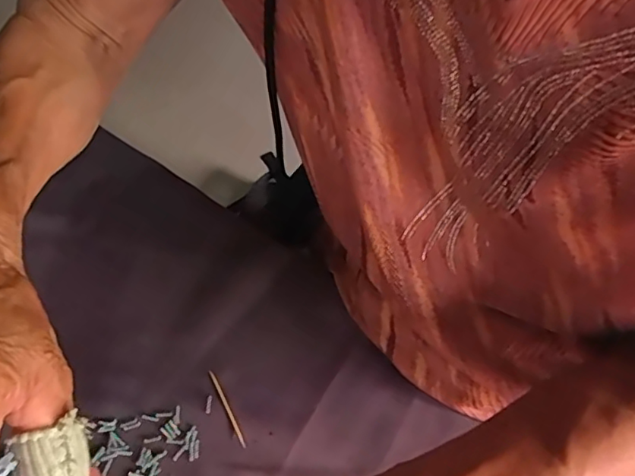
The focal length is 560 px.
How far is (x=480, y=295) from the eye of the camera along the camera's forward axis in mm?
341

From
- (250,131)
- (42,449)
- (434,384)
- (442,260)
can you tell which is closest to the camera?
(42,449)

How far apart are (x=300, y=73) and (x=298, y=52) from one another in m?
0.015

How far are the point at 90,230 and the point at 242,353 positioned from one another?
170 millimetres

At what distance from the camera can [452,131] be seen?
10.21 inches

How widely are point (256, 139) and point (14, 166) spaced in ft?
3.049

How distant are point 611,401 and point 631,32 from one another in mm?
166

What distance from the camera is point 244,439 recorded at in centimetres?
38.8

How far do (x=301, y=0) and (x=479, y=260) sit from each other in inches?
6.77

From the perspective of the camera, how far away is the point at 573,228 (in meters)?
0.244

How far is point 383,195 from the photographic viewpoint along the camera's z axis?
1.006 feet

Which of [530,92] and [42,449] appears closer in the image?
[42,449]

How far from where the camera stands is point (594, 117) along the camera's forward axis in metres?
0.209

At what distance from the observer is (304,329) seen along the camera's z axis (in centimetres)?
42.9

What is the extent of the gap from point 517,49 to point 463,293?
17.1cm

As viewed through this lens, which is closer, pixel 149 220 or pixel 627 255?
pixel 627 255

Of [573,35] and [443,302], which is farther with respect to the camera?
[443,302]

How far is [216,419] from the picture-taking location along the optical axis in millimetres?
394

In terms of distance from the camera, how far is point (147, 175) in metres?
0.495

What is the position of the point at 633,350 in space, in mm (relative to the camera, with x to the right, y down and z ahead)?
(155, 55, 278)

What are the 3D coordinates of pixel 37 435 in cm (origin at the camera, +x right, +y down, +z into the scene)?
(-9.0, 6.3, 18.0)

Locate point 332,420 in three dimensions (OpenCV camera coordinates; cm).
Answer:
(1.0, 12.7, 39.3)

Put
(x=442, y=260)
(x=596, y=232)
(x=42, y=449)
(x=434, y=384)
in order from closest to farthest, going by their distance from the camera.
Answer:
1. (x=42, y=449)
2. (x=596, y=232)
3. (x=442, y=260)
4. (x=434, y=384)
